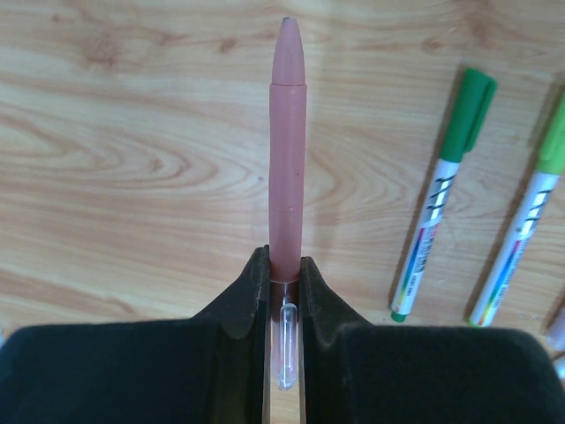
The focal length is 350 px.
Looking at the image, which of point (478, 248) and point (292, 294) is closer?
point (292, 294)

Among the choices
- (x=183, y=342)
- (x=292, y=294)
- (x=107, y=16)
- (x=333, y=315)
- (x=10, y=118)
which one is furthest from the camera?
(x=10, y=118)

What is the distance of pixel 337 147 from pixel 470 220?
0.269 ft

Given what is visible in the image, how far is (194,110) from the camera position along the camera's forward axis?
7.25 inches

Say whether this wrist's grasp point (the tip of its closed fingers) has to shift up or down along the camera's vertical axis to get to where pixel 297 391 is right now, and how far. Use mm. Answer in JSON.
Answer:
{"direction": "down", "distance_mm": 112}

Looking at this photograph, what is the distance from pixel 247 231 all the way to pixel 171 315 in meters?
0.092

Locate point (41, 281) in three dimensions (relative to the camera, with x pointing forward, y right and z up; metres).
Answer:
(0.252, -0.183, -0.049)

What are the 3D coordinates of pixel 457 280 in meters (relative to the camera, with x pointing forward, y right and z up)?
(0.199, 0.099, -0.038)

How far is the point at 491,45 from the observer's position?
152 mm

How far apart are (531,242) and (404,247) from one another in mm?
66

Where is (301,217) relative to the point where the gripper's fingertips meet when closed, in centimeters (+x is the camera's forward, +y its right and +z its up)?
(-3.5, 0.5, 1.8)

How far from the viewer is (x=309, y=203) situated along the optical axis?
0.639ft

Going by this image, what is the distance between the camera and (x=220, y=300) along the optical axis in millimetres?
92

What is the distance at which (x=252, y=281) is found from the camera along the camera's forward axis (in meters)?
0.107

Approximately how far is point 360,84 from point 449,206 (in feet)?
0.261

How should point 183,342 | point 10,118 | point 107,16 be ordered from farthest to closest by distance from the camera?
point 10,118 → point 107,16 → point 183,342

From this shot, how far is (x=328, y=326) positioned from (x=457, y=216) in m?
0.140

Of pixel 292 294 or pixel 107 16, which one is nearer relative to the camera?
pixel 292 294

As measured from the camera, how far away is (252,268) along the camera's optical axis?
121mm

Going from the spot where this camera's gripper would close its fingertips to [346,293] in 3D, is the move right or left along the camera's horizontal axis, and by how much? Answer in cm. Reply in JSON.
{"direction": "right", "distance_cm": 3.7}

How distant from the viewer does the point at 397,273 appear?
0.667 ft

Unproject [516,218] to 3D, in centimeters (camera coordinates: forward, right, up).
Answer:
(17.4, 11.6, -0.2)

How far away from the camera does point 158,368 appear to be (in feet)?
0.108

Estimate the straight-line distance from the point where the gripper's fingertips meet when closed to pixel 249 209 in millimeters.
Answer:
61

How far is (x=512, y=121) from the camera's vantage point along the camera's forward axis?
0.162 meters

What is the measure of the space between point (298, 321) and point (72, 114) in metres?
0.174
